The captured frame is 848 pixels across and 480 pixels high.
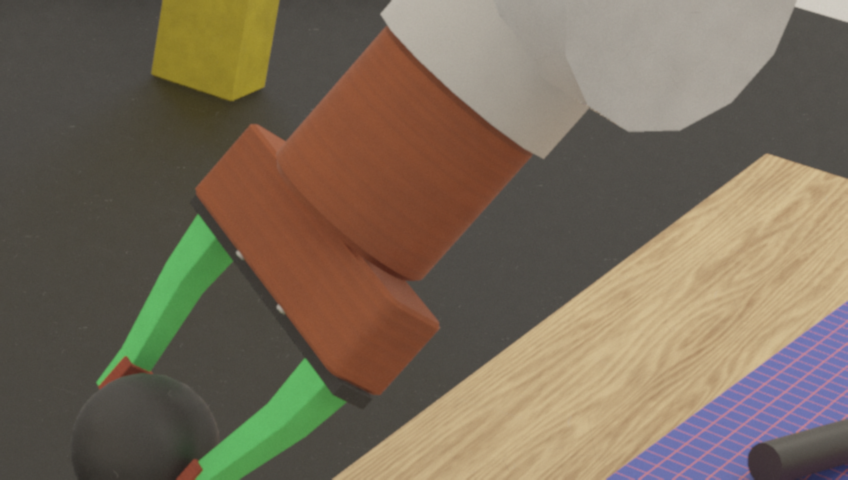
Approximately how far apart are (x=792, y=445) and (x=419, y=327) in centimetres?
55.6

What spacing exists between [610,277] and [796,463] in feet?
0.98

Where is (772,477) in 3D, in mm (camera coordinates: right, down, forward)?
(194, 133, 1417)

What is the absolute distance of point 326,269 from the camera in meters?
0.93

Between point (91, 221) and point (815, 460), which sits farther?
point (91, 221)

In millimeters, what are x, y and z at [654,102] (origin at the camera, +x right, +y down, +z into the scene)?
(81, -49, 896)

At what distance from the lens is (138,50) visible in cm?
485.9

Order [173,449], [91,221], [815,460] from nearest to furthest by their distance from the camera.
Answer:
[173,449]
[815,460]
[91,221]

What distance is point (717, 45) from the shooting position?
2.958 ft

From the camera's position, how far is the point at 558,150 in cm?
477.0

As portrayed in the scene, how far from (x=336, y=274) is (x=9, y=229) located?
10.010 ft

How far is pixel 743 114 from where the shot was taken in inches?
205.25

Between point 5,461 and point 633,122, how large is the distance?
7.892 ft

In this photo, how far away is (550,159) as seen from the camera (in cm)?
471.2

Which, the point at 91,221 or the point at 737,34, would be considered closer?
the point at 737,34

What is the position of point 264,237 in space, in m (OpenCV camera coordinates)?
(-0.060, -0.001, 0.949)

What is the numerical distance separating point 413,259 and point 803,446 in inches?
21.94

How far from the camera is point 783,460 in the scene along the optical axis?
4.635ft

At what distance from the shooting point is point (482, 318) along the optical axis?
393.3 cm

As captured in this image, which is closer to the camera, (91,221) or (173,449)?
(173,449)

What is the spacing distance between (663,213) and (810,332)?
9.504ft

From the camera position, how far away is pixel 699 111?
2.985 feet

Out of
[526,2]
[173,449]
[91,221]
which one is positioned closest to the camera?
[526,2]
